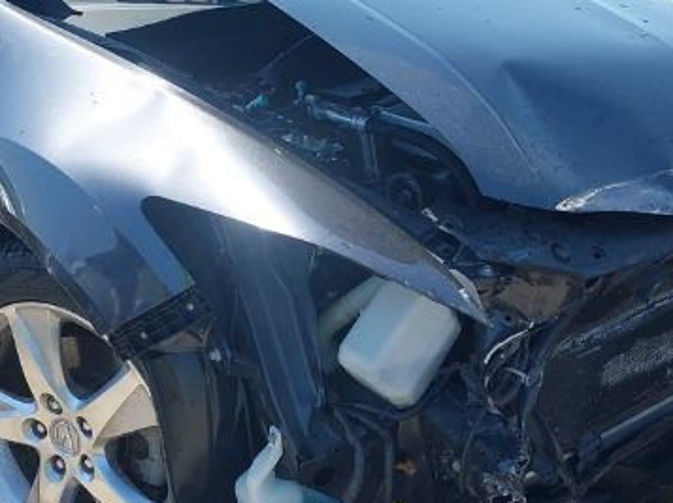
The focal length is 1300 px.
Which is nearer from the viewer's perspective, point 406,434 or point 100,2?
point 406,434

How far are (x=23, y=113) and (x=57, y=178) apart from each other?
0.21 m

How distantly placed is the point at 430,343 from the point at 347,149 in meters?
0.47

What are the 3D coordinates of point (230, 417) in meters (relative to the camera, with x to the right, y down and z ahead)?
(-0.18, 0.28, 2.25)

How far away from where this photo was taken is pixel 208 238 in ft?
7.36

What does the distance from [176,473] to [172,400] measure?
134 mm

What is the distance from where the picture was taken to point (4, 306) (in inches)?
101

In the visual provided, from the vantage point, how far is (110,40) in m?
2.61

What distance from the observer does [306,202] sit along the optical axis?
2.20 m

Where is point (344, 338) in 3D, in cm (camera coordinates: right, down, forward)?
(1, 15, 228)

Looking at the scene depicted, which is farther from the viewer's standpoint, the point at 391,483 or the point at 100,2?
the point at 100,2

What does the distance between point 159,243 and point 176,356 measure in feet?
0.64

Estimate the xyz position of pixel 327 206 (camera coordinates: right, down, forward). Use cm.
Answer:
(-2, -8, 222)

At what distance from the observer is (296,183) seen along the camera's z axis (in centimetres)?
224

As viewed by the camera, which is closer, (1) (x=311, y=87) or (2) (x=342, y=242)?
(2) (x=342, y=242)

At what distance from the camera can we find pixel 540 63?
252 centimetres

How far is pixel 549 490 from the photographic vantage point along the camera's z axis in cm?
239

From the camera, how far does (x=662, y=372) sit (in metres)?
2.67

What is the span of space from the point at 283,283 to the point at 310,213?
0.13 meters

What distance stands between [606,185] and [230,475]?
0.83 metres

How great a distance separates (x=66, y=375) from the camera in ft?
8.34
